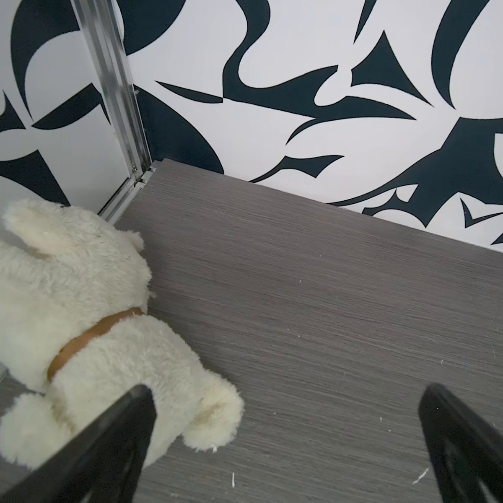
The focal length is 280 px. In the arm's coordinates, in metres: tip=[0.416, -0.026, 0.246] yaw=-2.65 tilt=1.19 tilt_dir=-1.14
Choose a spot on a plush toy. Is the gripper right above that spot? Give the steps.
Plush toy: pixel (59, 313)
Where the gripper would land: (242, 467)
Gap right in the picture ≈ -0.157 m
Gap up in the picture ≈ 0.082 m
Picture right, in the arm's axes = (cos(yaw), sin(yaw)) = (cos(-2.65), sin(-2.65)) = (-0.882, -0.472)
Picture up, in the arm's axes = (-sin(yaw), cos(yaw)) = (0.472, -0.882)
Move = gap right × picture right + gap up × picture up = -0.157 × (-0.882, -0.472) + 0.082 × (0.472, -0.882) = (0.177, 0.002) m
Goal = tip + move = (0.416, -0.026) + (0.177, 0.002) = (0.593, -0.024) m
Length of the move = √(0.177² + 0.002²) = 0.177 m
Lined up (within 0.02 m)? 0.177 ≥ 0.02, so no
